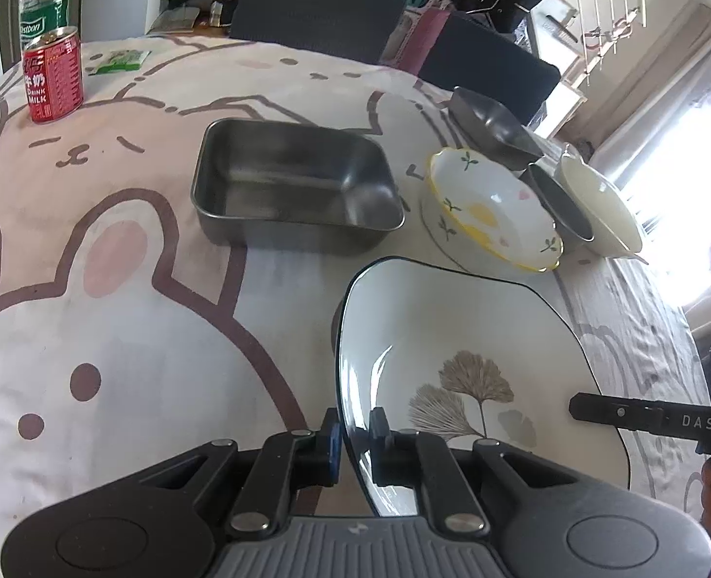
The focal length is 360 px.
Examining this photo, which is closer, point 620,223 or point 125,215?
point 125,215

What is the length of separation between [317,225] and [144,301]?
11.7 centimetres

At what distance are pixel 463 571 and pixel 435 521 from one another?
0.01m

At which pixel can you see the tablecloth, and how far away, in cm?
(115, 327), 18.0 cm

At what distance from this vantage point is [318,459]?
92 millimetres

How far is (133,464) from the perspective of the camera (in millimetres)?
146

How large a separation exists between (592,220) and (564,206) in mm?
41

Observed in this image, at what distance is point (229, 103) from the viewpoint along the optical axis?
0.33 m

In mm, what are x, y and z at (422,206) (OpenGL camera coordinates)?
(60, 75, -320)

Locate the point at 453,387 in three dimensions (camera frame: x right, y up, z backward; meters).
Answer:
(0.056, -0.055, -0.197)

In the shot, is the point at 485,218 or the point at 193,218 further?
the point at 485,218

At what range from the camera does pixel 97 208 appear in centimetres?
21.6

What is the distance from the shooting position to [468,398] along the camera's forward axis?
0.648ft

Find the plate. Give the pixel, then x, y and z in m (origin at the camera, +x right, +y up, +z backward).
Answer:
(460, 367), at (0.062, -0.045, -0.204)

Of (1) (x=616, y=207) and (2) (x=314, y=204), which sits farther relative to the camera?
(1) (x=616, y=207)

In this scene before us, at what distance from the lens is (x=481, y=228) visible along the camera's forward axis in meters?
0.33

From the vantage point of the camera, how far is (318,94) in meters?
0.39

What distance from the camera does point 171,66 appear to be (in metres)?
0.35

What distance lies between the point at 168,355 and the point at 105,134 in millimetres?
235
